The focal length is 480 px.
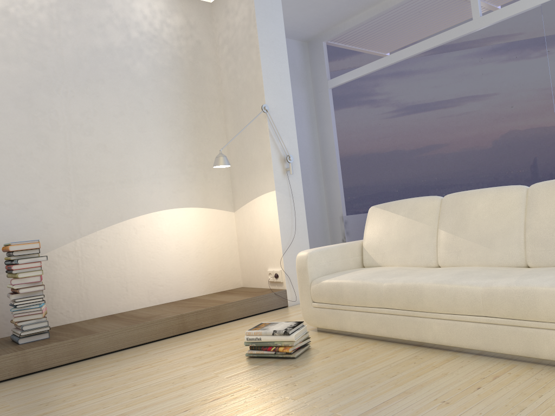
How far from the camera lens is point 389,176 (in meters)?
10.5

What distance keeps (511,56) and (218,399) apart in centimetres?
1023

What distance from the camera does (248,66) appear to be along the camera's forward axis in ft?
15.3

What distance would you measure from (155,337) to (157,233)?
1.14 meters

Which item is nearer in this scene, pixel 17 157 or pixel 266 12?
pixel 17 157

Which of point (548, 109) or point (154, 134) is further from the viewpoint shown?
point (548, 109)

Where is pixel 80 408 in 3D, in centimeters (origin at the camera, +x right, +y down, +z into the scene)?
(-96, 97, 234)

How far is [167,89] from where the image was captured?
4.67 meters

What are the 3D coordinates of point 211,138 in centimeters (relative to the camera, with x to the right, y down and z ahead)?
(-68, -71, 493)

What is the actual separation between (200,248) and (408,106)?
7.25 meters

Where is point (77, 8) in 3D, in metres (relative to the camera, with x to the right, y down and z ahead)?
(-1.74, -1.74, 4.19)

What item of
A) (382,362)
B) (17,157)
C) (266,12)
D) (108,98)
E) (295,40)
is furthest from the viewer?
(295,40)

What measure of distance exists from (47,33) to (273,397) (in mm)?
3505

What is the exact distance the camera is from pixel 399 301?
2.77 meters

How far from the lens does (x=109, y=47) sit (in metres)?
4.33

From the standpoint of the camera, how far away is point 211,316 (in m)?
3.92

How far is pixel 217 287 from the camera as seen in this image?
189 inches

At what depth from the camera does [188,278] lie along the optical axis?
4615 mm

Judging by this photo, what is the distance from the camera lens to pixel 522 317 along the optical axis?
225cm

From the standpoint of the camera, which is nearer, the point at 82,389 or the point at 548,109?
the point at 82,389

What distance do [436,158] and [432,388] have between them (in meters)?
8.88

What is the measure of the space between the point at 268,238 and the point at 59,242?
71.8 inches

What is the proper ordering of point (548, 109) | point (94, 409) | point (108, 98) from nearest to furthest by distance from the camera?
1. point (94, 409)
2. point (108, 98)
3. point (548, 109)
